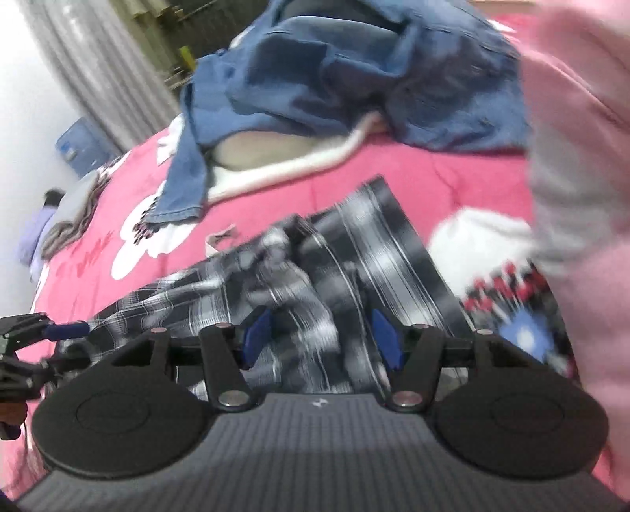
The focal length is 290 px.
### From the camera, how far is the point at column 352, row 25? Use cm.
Depth: 22.6 cm.

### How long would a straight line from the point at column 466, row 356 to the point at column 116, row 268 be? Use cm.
It's about 45.6 cm.

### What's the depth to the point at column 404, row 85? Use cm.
26.7 cm from the camera.

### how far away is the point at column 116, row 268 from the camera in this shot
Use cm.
About 36.6 cm.

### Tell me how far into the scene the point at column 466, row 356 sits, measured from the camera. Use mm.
85 mm from the camera.

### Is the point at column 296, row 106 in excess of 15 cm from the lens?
Yes

